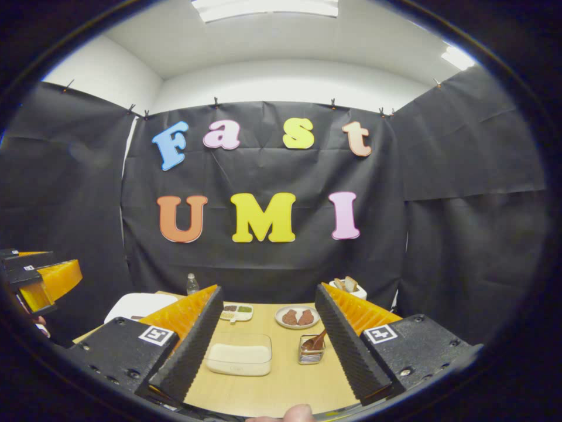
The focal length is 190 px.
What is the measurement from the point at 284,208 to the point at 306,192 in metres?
0.17

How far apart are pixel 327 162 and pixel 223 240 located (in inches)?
32.39

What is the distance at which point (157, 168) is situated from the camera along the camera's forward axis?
0.98 metres

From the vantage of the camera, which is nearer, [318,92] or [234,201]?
[234,201]

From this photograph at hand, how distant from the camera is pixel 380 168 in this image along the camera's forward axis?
3.716 ft

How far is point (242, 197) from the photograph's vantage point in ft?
3.45

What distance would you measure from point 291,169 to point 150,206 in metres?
0.91

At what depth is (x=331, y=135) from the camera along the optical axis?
3.801 feet

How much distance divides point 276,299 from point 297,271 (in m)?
0.23

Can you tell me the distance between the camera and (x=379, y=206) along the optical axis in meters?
1.09

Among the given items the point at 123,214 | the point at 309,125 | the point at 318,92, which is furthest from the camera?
the point at 318,92

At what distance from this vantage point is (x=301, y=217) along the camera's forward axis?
1070 millimetres

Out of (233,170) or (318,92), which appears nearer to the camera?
(233,170)

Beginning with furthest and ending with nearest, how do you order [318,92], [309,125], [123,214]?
1. [318,92]
2. [309,125]
3. [123,214]

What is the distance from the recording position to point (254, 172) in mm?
1073

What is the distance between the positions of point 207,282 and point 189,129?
3.667 ft

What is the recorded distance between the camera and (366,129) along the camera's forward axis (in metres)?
1.19

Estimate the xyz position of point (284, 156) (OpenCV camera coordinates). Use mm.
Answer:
(24, -377, 1102)

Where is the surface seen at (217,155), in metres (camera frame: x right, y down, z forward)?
(-0.380, -0.385, 1.056)

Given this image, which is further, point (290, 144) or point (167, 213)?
point (290, 144)

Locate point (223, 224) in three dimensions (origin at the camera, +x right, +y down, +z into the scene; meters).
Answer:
(-0.321, 0.084, 1.027)

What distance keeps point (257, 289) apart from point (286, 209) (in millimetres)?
552

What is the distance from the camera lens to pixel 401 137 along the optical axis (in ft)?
3.62
